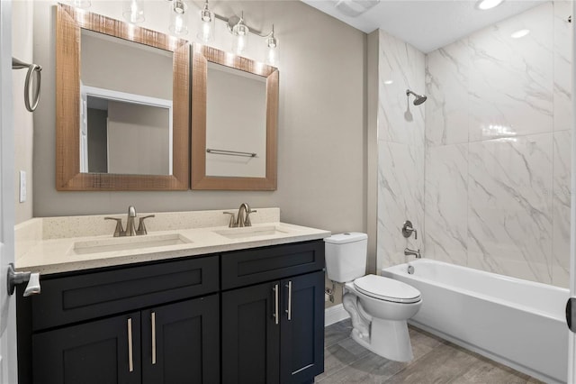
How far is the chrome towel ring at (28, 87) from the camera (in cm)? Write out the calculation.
Endpoints: (31, 63), (28, 111)
Physical size ≈ 16.7 cm
Size in the image = √((31 − 28)² + (111 − 63)²) = 48 px
Focal length ≈ 280 px
Distance from the camera = focal length × physical size ÷ size in the image = 280 × 16.7 ÷ 48 = 97.4 cm
